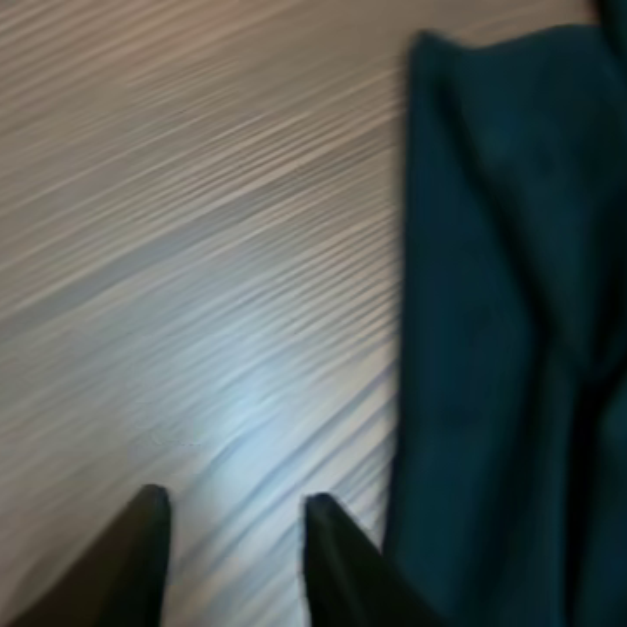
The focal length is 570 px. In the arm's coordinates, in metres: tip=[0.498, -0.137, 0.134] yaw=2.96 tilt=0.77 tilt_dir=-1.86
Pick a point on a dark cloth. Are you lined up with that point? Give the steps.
Dark cloth: pixel (593, 490)
Going straight down, the gripper lands at: (201, 504)
Gap right in the image ≈ 0.169 m
Gap up in the image ≈ 0.007 m
Image right, in the arm's axes = (cos(yaw), sin(yaw)) = (cos(2.96), sin(2.96)) = (-0.984, 0.181)
Image up, in the arm's axes = (-sin(yaw), cos(yaw)) = (-0.181, -0.984)
Move = gap right × image right + gap up × image up = 0.169 × (-0.984, 0.181) + 0.007 × (-0.181, -0.984) = (-0.168, 0.024) m
Goal = tip + move = (0.498, -0.137) + (-0.168, 0.024) = (0.330, -0.113) m
Distance to move = √((-0.168)² + 0.024²) = 0.170 m
Lined up (within 0.02 m)? 0.170 ≥ 0.02, so no
